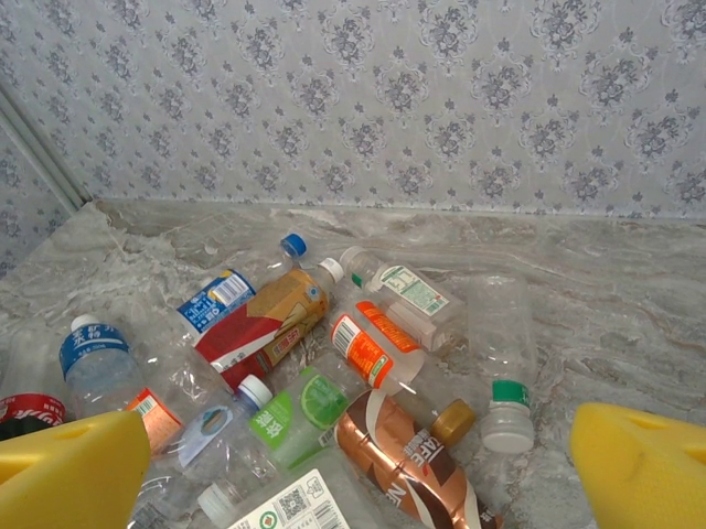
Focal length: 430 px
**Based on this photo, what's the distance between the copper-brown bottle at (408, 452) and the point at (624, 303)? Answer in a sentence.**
The actual distance between the copper-brown bottle at (408, 452) and the point at (624, 303) is close to 0.292 m.

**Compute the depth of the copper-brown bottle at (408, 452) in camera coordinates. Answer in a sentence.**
The copper-brown bottle at (408, 452) sits 0.321 m from the camera.

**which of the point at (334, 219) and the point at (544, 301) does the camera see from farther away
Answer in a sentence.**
When the point at (334, 219) and the point at (544, 301) are compared by camera distance, the farther is the point at (334, 219).

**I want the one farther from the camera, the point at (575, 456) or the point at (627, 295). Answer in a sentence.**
Of the point at (575, 456) and the point at (627, 295), the one farther from the camera is the point at (627, 295).

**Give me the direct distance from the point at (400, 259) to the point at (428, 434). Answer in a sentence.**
Measured in 3D, the distance from the point at (400, 259) to the point at (428, 434) is 0.256 m.

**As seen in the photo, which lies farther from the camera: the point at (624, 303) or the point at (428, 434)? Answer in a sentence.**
Out of the point at (624, 303) and the point at (428, 434), the one further from the camera is the point at (624, 303).

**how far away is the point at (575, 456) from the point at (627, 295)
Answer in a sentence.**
Measured in 3D, the distance from the point at (627, 295) to the point at (575, 456) is 0.434 m.

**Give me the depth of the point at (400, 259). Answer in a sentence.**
The point at (400, 259) has a depth from the camera of 0.552 m.

